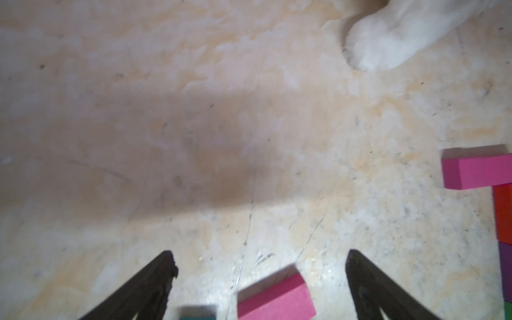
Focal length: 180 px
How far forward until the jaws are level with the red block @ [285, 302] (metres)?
0.018m

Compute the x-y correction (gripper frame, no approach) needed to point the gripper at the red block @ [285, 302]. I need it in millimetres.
22mm right, 76mm down

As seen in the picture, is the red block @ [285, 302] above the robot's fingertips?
no

